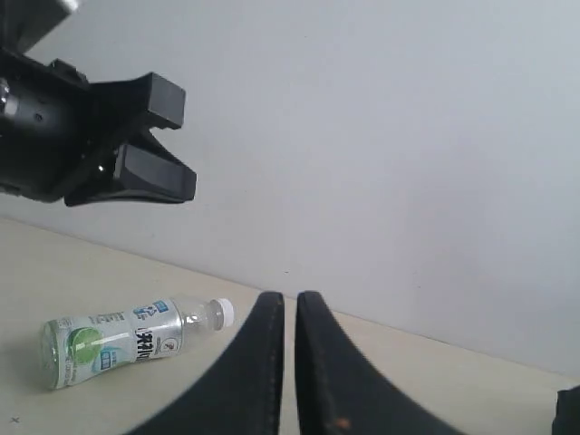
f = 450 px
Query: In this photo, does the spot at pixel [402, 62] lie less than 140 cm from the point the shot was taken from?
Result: yes
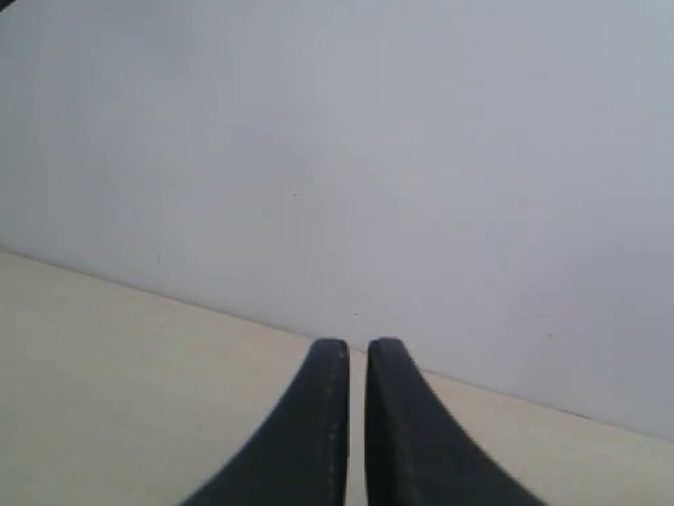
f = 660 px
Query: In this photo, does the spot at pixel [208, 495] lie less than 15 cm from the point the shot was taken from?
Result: yes
